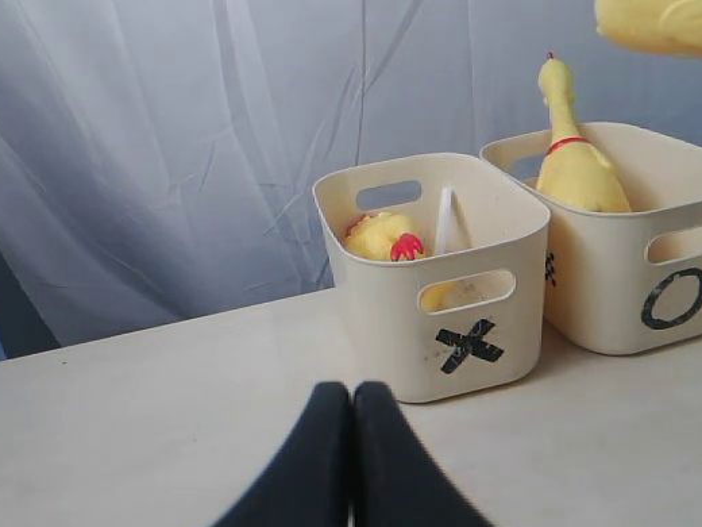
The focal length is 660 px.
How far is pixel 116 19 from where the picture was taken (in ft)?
2.490

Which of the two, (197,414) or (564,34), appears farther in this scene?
(564,34)

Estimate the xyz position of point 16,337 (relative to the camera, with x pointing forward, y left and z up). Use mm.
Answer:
(1063, 530, -116)

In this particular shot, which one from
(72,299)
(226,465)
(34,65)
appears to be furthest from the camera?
(72,299)

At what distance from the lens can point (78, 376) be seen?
68.0 centimetres

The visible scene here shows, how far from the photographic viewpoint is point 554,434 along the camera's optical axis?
52.3 cm

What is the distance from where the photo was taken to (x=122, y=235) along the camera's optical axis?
0.923m

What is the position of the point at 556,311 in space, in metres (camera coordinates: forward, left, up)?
(0.623, -0.192, -0.045)

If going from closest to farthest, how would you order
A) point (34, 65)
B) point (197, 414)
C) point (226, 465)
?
point (226, 465), point (197, 414), point (34, 65)

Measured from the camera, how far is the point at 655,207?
2.310ft

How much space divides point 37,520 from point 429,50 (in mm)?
655

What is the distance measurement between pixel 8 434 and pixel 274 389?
242mm

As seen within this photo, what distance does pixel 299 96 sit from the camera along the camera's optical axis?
0.826 m

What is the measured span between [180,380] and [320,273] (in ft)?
1.133

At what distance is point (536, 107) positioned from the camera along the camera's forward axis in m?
0.902

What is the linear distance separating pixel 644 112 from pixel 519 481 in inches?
25.74

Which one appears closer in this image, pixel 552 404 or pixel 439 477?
pixel 439 477

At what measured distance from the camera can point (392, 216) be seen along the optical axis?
643 mm

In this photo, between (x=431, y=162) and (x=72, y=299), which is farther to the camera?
(x=72, y=299)

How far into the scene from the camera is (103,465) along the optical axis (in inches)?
21.86

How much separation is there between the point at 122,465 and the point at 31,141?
0.487 meters

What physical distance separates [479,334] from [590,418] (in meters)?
0.107

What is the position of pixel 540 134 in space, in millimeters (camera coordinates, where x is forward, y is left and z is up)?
(744, -212, 144)
